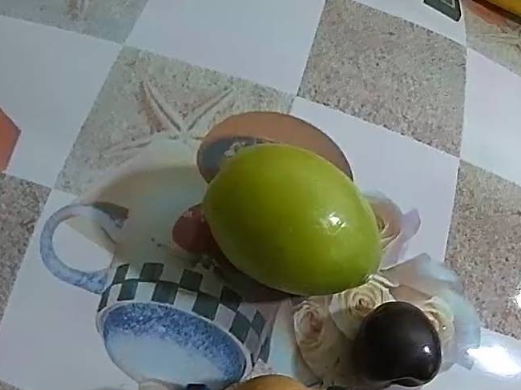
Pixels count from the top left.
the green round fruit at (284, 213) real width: 5.0 cm
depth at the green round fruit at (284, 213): 12.2 cm
